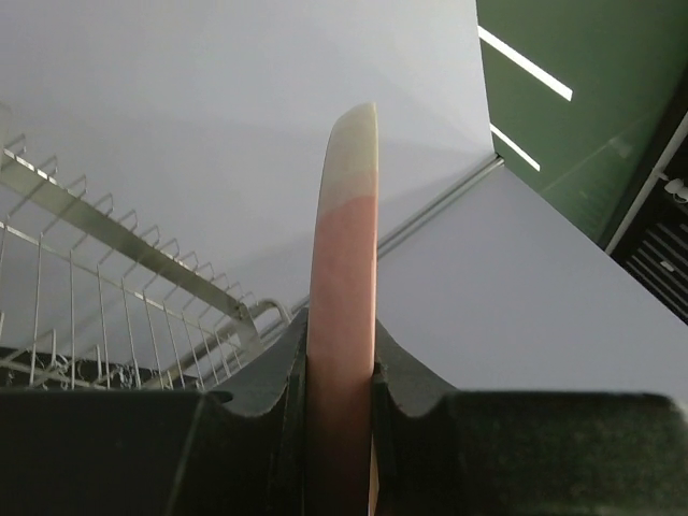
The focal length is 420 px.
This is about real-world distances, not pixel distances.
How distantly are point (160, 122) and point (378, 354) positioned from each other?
0.52 meters

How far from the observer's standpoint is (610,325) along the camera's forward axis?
0.83 m

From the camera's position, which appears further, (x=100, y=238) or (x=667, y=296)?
(x=667, y=296)

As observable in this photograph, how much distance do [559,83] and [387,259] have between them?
1.46 meters

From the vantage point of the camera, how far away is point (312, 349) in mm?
96

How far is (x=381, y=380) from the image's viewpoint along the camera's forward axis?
0.274 ft

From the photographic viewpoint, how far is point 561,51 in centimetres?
178.6

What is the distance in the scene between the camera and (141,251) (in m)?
0.47

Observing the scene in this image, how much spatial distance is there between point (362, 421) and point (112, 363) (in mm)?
908

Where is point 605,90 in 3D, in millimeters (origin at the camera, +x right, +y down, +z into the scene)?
(1267, -834, 2018)

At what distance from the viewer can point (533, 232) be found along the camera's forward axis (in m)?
0.94

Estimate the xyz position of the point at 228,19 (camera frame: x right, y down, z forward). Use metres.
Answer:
(-0.133, -0.275, 0.472)

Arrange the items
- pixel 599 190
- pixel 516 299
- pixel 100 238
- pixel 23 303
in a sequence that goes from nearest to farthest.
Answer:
pixel 100 238 → pixel 23 303 → pixel 516 299 → pixel 599 190

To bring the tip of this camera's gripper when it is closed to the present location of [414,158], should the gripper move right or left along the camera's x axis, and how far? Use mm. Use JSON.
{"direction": "right", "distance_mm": 141}

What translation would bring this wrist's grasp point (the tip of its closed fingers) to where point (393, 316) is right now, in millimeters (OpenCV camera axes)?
(116, 110, 845)

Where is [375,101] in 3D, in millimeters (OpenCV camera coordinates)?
(49, -260, 678)

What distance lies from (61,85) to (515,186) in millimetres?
898

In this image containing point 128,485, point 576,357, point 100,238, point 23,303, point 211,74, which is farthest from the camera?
point 576,357

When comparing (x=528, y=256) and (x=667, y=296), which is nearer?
(x=528, y=256)

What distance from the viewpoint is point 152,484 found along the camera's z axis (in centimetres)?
3.2

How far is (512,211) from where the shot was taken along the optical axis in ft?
3.20

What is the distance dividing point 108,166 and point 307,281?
1.788ft

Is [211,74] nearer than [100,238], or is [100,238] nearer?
[100,238]

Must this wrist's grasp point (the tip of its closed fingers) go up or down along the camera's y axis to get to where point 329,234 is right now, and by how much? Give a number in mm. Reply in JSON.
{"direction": "up", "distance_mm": 26}

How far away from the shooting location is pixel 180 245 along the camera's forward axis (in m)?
0.70

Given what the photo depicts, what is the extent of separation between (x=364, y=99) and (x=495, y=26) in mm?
1298

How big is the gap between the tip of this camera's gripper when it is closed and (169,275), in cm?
42.4
